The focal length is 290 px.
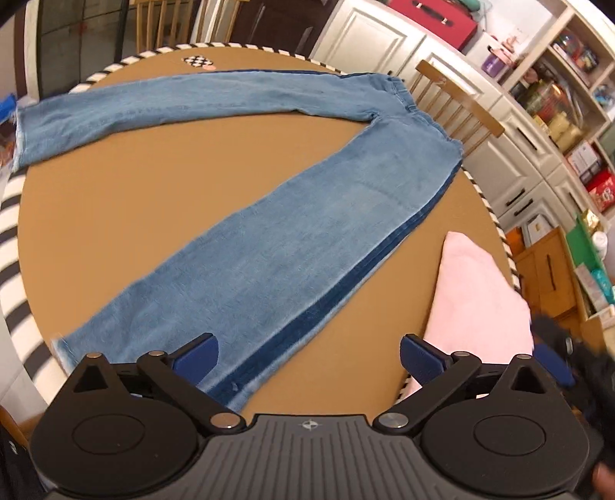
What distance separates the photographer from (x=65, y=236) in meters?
0.21

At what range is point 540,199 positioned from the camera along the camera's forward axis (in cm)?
113.8

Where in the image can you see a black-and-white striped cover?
[11,215]

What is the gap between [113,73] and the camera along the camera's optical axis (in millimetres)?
334

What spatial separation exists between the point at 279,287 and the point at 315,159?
8.14 inches

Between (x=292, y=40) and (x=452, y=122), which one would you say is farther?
(x=292, y=40)

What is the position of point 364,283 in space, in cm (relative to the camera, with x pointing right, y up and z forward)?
(5.8, -2.3, 31.1)

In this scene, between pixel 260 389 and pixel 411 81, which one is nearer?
pixel 260 389

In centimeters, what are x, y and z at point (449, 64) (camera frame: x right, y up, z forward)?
(62.1, 89.2, 95.6)

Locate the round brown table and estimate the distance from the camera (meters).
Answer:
[153,185], 0.279 meters

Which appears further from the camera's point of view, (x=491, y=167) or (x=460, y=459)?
(x=491, y=167)

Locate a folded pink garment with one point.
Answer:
(472,299)

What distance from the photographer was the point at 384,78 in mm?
562

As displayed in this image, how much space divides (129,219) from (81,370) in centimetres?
22.6

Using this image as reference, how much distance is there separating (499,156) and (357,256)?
1.31 m

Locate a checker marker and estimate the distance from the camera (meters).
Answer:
(196, 61), 0.420 meters

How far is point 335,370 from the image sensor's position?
25.4cm

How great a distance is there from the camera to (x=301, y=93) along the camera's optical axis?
44.4 centimetres

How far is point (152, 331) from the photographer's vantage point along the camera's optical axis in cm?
20.8

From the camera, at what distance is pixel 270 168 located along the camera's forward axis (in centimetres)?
34.9

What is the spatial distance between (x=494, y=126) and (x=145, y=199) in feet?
4.41
